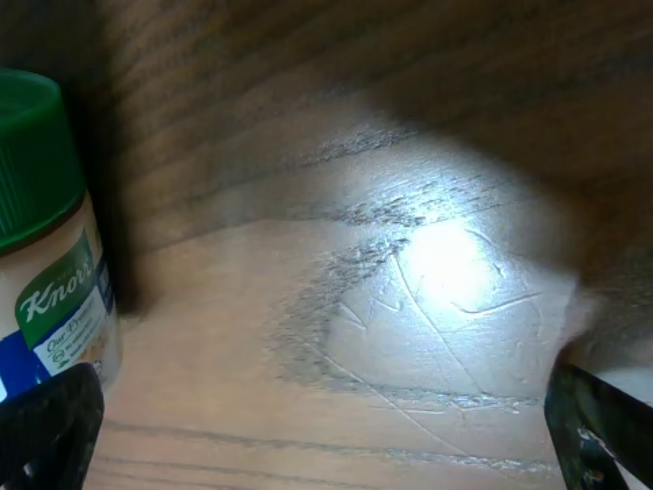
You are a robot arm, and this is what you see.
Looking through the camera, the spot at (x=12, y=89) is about 0.10 meters away.
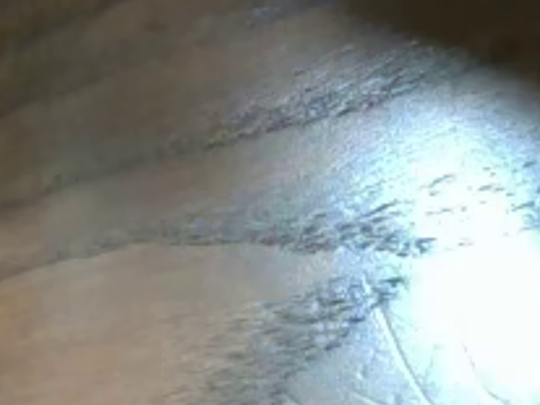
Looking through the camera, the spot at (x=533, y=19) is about 0.08 meters away.
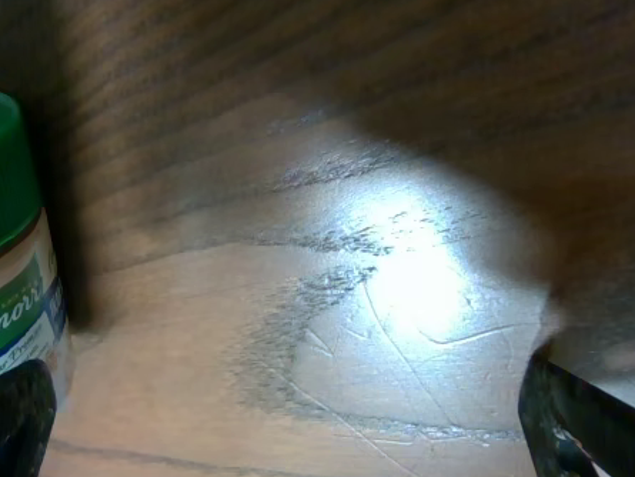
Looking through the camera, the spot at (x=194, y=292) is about 0.12 meters away.
